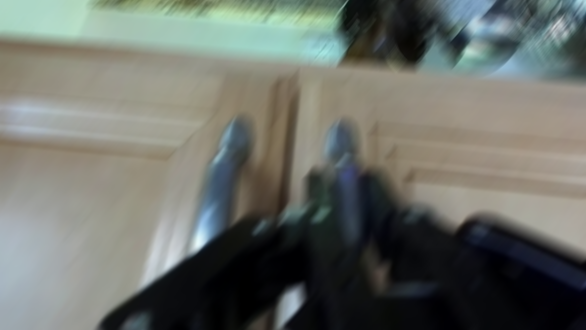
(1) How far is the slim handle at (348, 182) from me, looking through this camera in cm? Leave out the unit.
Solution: 16.6
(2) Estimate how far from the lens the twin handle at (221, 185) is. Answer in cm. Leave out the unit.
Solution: 16.1
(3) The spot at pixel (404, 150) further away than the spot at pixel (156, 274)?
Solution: yes
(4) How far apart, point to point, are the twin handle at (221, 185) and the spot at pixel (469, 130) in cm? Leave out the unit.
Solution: 12.8
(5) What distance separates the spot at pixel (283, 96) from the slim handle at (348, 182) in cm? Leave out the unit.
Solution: 7.1
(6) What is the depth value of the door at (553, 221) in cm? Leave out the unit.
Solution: 19.7
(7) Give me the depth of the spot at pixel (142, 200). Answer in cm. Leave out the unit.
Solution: 19.4
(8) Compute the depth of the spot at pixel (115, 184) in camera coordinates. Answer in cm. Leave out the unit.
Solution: 19.8
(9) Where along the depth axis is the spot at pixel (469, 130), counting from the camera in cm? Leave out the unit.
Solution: 20.8
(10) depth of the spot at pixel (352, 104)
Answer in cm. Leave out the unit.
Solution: 21.1
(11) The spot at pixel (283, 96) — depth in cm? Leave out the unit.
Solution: 21.5
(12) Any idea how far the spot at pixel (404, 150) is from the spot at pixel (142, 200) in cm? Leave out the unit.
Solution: 13.1
